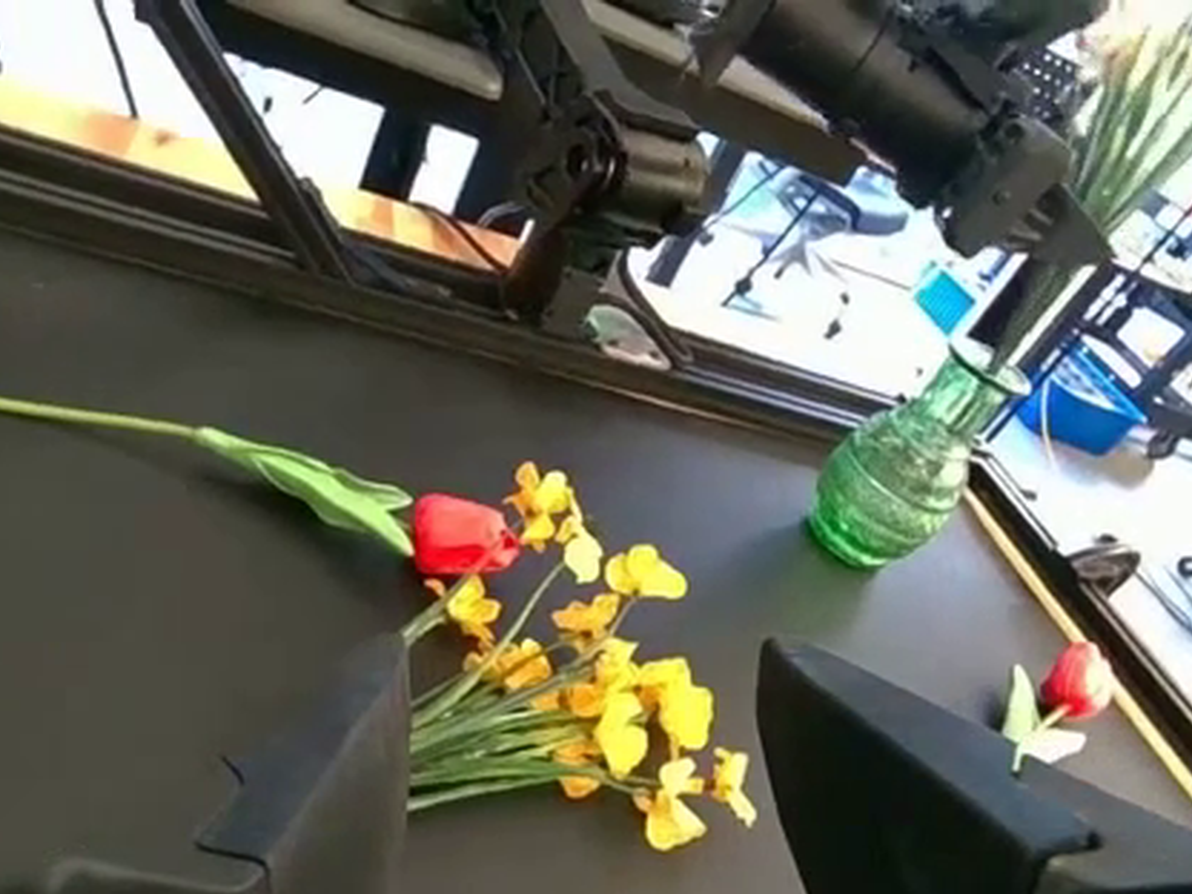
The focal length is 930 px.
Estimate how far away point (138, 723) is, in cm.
29.5
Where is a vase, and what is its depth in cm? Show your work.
Location: (892, 477)
Opposite edges: (841, 557), (984, 350)
Span in pixels = √((984 - 841)² + (557 - 350)²) = 252 px
Physical span ≈ 13.6 cm
Distance from the camera = focal length · physical span / span in pixels = 930 · 13.6 / 252 = 50.2 cm
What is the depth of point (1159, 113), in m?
0.409
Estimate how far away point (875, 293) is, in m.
3.806
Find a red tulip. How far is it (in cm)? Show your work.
Location: (465, 542)
Opposite edges: (465, 500), (465, 571)
Span in pixels = 571 - 500 = 71 px
Physical span ≈ 3.0 cm
Distance from the camera = focal length · physical span / span in pixels = 930 · 3.0 / 71 = 39.3 cm
